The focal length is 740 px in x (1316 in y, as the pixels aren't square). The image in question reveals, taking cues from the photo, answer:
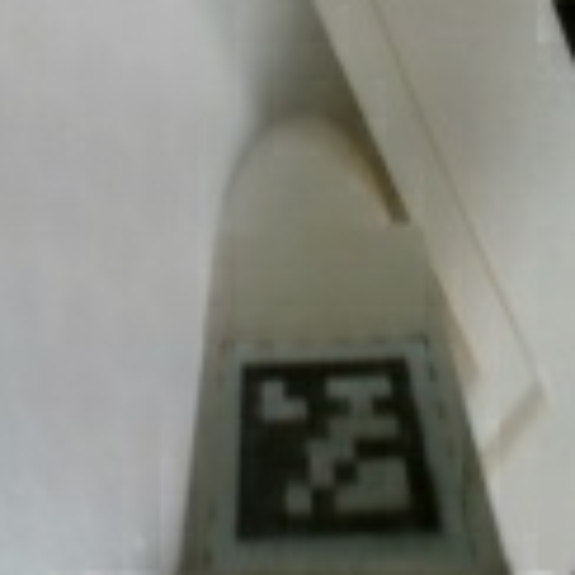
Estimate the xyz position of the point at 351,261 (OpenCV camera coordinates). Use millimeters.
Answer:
(8, -2, 95)

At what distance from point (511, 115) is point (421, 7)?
0.017m

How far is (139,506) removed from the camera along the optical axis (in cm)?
14.7

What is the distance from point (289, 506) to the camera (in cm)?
7.0

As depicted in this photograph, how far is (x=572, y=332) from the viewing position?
12.3 centimetres

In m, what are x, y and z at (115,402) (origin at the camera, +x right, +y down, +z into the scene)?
(-0.033, 0.012, 0.142)

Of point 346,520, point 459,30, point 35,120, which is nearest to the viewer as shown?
point 346,520

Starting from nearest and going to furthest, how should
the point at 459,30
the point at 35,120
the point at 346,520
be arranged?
1. the point at 346,520
2. the point at 459,30
3. the point at 35,120

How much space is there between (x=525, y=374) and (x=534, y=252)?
0.48 inches

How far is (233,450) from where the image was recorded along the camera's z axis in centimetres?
7.5

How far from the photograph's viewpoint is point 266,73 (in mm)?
133

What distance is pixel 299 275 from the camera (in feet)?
0.305

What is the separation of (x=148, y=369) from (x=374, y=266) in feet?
0.202

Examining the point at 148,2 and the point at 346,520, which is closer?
the point at 346,520

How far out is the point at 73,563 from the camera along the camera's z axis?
148 mm

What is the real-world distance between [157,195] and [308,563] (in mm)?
77

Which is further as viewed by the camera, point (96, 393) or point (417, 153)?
point (96, 393)

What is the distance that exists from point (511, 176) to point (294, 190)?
0.112 ft

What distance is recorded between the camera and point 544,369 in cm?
12.4

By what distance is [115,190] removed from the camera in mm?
134

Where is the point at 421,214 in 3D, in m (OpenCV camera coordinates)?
(0.021, -0.006, 0.115)

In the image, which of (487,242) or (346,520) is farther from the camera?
(487,242)
